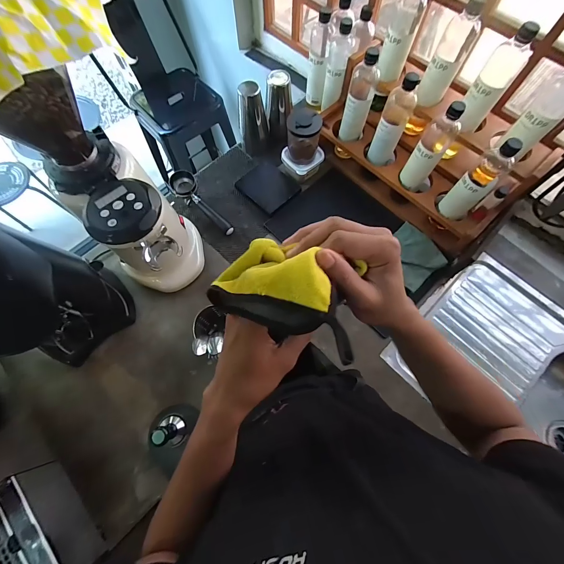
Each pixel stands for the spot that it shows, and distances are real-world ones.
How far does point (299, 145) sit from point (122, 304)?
61.8 centimetres

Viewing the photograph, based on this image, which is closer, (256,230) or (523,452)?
(523,452)

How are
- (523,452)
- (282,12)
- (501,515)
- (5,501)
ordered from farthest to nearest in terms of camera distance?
(282,12), (5,501), (523,452), (501,515)

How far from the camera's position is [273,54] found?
108.1cm

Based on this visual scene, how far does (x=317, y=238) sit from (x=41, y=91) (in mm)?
362

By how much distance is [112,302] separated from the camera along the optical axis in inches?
26.58

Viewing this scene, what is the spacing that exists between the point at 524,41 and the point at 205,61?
1.260 meters

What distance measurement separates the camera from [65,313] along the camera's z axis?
1.854 feet

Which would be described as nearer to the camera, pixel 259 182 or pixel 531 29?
pixel 531 29

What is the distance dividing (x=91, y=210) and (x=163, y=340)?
380 millimetres

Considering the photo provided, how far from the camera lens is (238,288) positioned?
0.251 metres

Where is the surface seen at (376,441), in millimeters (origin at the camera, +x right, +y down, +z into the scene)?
(97, 164, 285)

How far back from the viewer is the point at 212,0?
102.4 cm

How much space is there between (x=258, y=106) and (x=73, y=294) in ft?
2.212

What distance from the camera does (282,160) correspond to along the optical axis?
818 millimetres

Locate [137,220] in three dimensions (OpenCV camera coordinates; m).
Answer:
(-0.216, -0.092, 0.414)

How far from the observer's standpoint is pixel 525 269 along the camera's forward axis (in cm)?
75.9

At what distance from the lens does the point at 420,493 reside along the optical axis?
202 mm

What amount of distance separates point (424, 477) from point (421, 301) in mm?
589

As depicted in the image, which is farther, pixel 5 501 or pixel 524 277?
pixel 524 277

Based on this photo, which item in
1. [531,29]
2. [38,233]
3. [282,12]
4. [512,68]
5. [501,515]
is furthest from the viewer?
[38,233]

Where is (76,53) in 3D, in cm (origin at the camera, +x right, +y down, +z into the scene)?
(-18.6, -20.7, 25.1)

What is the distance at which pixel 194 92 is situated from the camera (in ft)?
4.361
